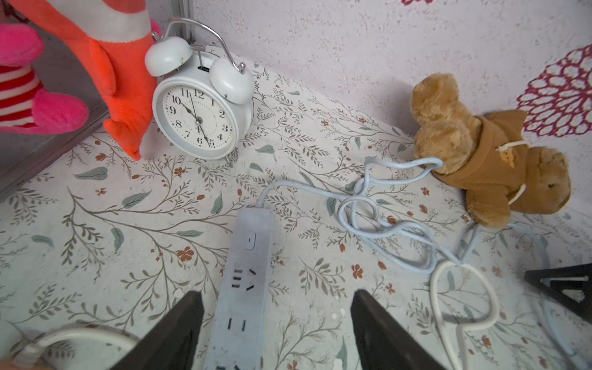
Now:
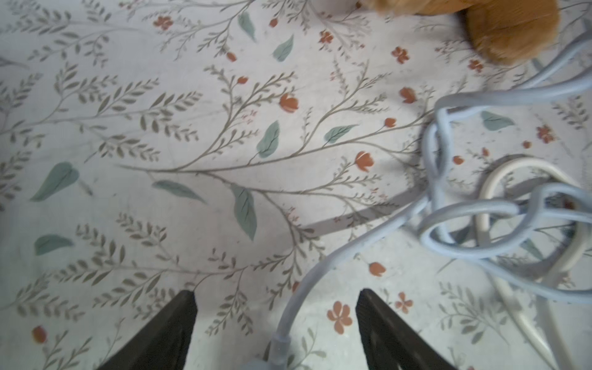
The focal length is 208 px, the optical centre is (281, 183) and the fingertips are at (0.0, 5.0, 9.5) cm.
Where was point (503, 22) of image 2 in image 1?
[481, 202]
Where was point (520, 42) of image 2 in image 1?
[489, 215]
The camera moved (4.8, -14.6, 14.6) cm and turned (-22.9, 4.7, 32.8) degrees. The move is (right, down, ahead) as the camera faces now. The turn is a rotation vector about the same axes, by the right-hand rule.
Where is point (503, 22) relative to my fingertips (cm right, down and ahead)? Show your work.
Match in image 1: (481, 202)
Lens distortion: small
Without the rotation = (481, 202) rotated by (22.9, -4.7, -32.8) degrees = (432, 3)
Parallax in x = 432 - 503 = -71 px
Pixels from centre = 432 - 281 = 151 px
Depth = (focal length * move right - pixels from centre * move ahead) / parallax = (208 * 4.8 - 151 * 14.6) / (-71) = (998.4 - 2204.6) / (-71) = -1206.2 / (-71) = 17.0 cm
Right of the camera ~ 18.3 cm
Down from the camera ~ -12.3 cm
From the fingertips = (right, down, depth) - fingertips = (18.3, -12.3, 17.0) - (0.0, 5.0, 9.5) = (18.3, -17.3, 7.5) cm
Is that point where the fingertips would close? no
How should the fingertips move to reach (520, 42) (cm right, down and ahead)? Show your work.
Match in image 1: (489, 215)
Lens distortion: small
Without the rotation = (489, 215) rotated by (22.9, -4.7, -32.8) degrees = (442, 14)
Parallax in x = 442 - 520 = -78 px
Pixels from centre = 442 - 281 = 161 px
Depth = (focal length * move right - pixels from centre * move ahead) / parallax = (208 * 4.8 - 161 * 14.6) / (-78) = (998.4 - 2350.6) / (-78) = -1352.2 / (-78) = 17.3 cm
Right of the camera ~ 20.0 cm
Down from the camera ~ -11.0 cm
From the fingertips = (right, down, depth) - fingertips = (20.0, -11.0, 17.3) - (0.0, 5.0, 9.5) = (20.0, -16.0, 7.8) cm
Is that point where the fingertips would close? no
